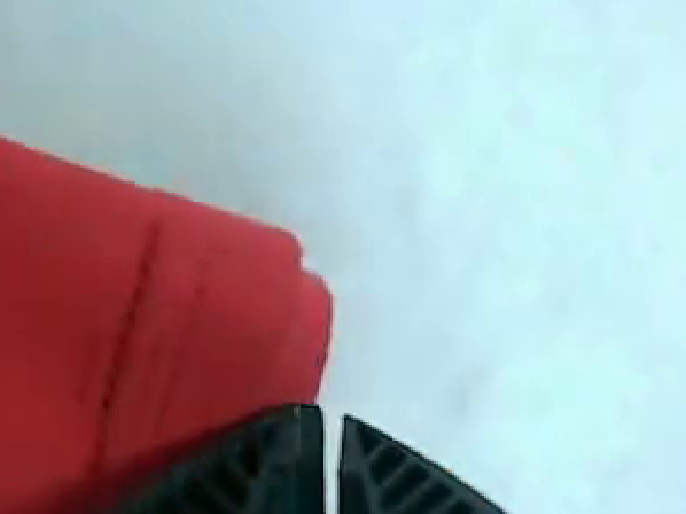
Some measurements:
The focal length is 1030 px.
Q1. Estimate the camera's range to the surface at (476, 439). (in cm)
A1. 14.2 centimetres.

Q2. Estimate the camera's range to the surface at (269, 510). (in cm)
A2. 11.6 centimetres.

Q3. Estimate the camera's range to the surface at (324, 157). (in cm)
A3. 13.9 centimetres.

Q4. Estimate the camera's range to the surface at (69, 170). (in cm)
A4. 13.2 centimetres.

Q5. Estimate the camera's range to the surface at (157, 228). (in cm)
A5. 13.2 centimetres.

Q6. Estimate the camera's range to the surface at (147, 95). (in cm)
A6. 13.9 centimetres.

